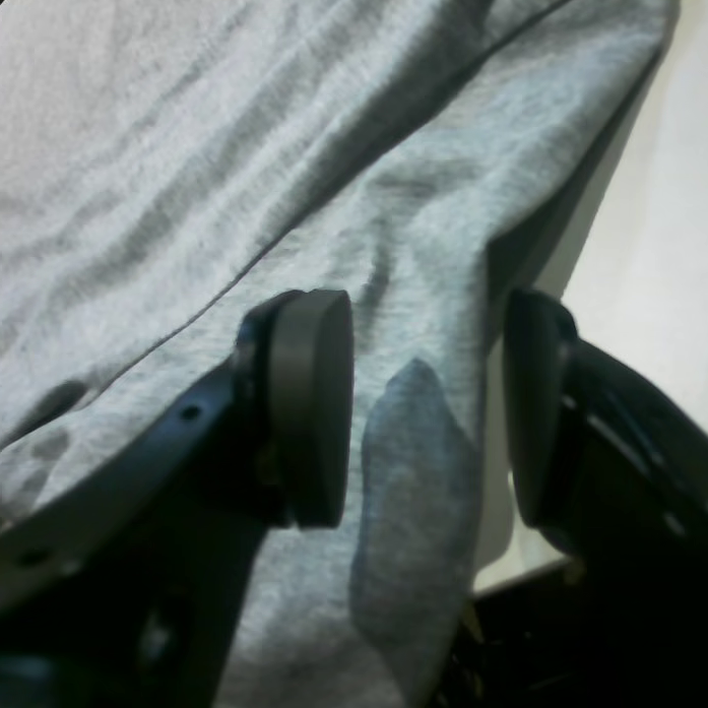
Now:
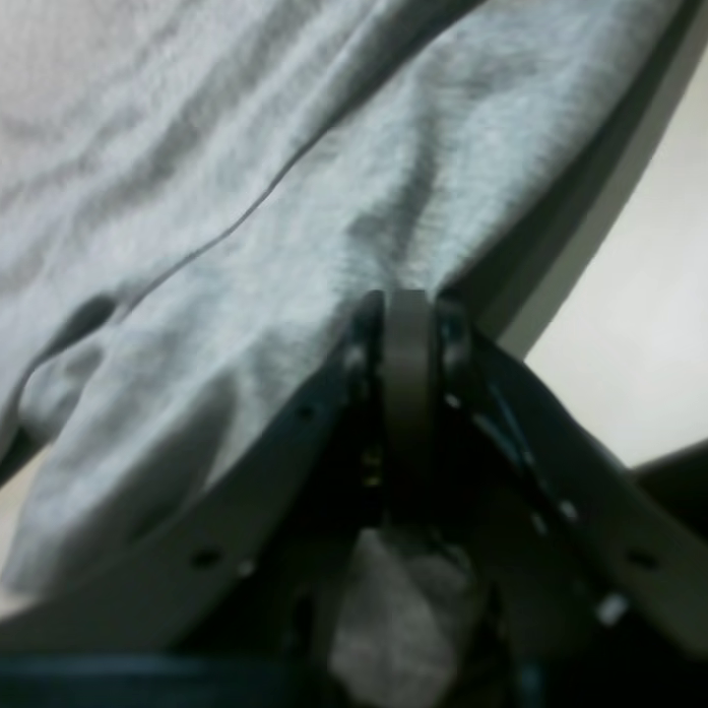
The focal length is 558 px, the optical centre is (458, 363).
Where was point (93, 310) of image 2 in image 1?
[63, 393]
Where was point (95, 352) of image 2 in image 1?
[63, 436]
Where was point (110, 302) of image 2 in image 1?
[80, 386]
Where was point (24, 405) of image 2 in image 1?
out of view
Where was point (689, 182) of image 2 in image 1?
[593, 303]
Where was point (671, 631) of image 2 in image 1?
on the gripper
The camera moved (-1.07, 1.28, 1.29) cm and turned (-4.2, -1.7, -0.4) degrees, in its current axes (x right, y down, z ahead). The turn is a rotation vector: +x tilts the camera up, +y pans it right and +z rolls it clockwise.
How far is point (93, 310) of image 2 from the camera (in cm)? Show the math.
Match in image 1: (63, 393)
Lens distortion: small
Corrected for the turn = (63, 393) rotated by (4.2, 1.7, 0.4) degrees = (88, 349)
Parallax in y = 349 − 310 = 39 px
Pixels from centre = 349 − 363 = -14 px
Depth = (focal length × move down − pixels from centre × move ahead) ÷ parallax = (558 × 1.28 − (-14) × 1.29) ÷ 39 = (714.24 − (-18.06)) ÷ 39 = 732.3 ÷ 39 = 18.8 cm
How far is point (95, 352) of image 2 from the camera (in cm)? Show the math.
Match in image 1: (63, 436)
Lens distortion: small
Corrected for the turn = (63, 436) rotated by (4.2, 1.7, 0.4) degrees = (89, 391)
Parallax in y = 391 − 352 = 39 px
Pixels from centre = 391 − 363 = 28 px
Depth = (focal length × move down − pixels from centre × move ahead) ÷ parallax = (558 × 1.28 − 28 × 1.29) ÷ 39 = (714.24 − 36.12) ÷ 39 = 678.12 ÷ 39 = 17.4 cm
